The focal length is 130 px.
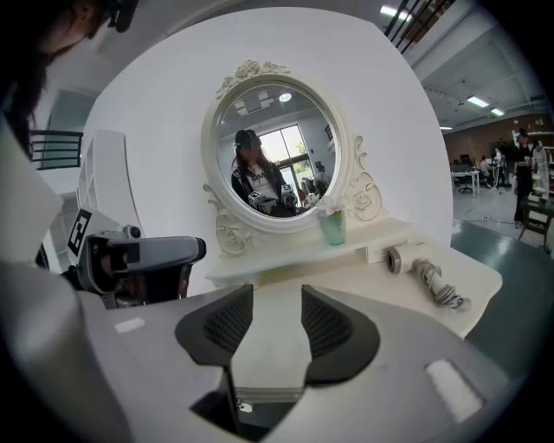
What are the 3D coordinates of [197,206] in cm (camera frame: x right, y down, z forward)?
(-32.8, -5.6, 49.1)

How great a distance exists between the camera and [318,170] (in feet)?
1.440

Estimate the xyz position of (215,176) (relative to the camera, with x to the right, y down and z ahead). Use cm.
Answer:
(-22.8, -16.3, 44.7)

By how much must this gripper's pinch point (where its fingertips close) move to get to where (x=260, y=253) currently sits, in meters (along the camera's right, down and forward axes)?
(-0.057, 0.072, 0.374)

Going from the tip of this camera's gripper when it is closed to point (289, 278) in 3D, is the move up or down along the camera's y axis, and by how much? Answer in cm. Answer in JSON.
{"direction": "down", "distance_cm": 15.0}

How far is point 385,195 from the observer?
0.391m

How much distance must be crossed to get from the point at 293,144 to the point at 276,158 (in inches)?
3.10

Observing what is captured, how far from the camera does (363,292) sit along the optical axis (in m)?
0.271

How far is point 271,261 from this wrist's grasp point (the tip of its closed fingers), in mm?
310

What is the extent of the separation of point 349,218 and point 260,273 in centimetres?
36.9

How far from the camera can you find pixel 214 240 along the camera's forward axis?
0.509 meters

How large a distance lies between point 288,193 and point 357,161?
26.7 centimetres

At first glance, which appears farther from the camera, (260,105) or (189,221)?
(189,221)

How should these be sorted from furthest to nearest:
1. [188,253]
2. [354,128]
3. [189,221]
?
[189,221], [354,128], [188,253]

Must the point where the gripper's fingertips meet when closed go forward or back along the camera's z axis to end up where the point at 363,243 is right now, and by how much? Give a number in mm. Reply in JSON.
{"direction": "forward", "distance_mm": 224}

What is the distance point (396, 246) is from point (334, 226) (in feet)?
0.704

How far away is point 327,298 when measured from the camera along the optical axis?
77 mm

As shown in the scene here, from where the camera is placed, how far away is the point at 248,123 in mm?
430

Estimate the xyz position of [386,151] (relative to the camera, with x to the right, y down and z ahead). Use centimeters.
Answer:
(39.1, -24.4, 35.6)

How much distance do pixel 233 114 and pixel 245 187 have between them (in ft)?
1.003

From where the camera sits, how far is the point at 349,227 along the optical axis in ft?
1.434

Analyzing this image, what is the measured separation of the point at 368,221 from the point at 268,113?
1.801 feet

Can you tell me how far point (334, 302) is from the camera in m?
0.070

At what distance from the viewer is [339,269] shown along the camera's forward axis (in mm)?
386

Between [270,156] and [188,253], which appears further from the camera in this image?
[270,156]

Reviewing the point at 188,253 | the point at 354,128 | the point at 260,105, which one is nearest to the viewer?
the point at 188,253

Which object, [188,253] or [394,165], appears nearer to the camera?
[188,253]
